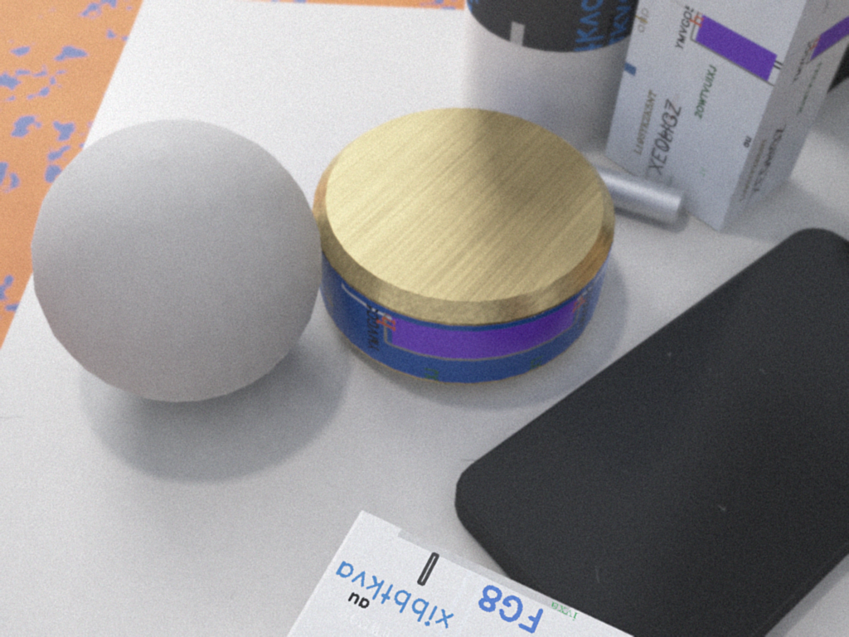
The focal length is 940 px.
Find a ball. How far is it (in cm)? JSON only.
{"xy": [177, 260], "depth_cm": 20.6}
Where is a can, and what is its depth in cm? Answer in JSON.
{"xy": [462, 245], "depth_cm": 24.8}
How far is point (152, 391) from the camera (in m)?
0.226
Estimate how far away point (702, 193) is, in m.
0.298
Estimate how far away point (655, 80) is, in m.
0.289
